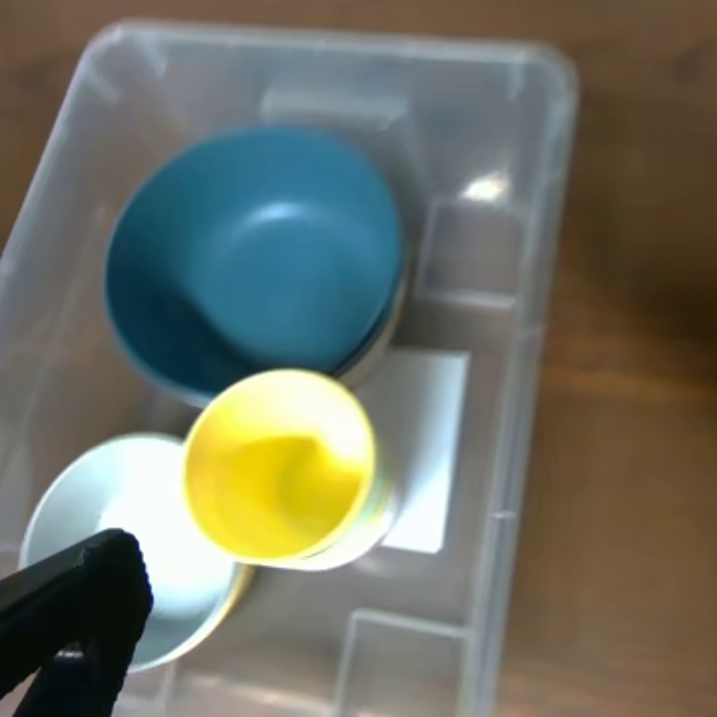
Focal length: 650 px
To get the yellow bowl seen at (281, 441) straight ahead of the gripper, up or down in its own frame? Down.
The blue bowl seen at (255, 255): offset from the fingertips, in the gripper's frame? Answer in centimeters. Left: 12.3 cm, down: 4.1 cm and forward: 32.8 cm.
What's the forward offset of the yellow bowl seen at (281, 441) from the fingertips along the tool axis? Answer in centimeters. 16.8 cm.
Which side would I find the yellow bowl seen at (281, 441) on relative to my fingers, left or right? Left.
